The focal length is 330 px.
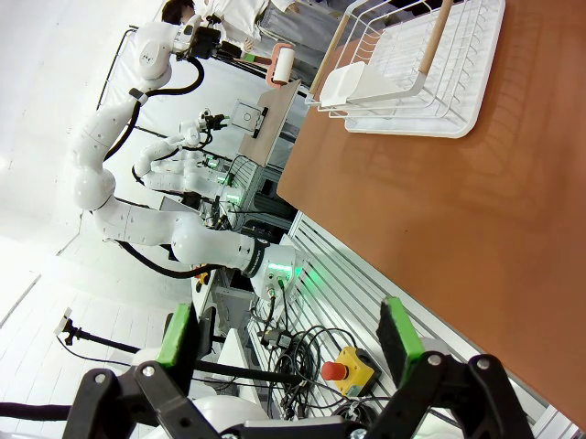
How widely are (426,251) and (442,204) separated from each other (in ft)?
0.260

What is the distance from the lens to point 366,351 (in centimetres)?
64.3

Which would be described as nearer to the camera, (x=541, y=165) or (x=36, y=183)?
(x=541, y=165)

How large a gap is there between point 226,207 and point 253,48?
3.495 feet

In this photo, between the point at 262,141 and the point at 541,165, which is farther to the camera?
the point at 262,141

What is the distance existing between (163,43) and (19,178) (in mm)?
3537

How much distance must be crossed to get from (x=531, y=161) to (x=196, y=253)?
2.752 feet

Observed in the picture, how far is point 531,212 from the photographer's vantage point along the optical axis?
33.7cm

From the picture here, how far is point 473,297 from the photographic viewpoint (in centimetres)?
38.7

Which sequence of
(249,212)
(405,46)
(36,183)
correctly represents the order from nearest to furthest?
(405,46) → (249,212) → (36,183)

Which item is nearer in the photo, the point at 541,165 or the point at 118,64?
the point at 541,165

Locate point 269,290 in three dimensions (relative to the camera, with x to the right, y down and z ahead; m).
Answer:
(-0.075, 0.202, 1.022)

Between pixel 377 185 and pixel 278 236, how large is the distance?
1.566m

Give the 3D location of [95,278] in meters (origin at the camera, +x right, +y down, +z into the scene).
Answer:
(-2.203, 0.585, 3.206)

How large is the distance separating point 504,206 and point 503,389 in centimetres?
38.0

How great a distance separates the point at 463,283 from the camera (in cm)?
41.1

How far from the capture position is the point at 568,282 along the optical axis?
0.876 feet

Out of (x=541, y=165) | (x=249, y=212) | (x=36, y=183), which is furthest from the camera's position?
(x=36, y=183)

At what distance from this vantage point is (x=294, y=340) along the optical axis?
2.896ft

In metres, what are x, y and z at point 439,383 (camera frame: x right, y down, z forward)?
(0.045, 0.048, 0.086)

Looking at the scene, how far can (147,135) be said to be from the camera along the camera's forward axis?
3258 millimetres

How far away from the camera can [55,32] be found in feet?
8.252

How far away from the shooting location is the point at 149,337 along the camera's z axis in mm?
2821
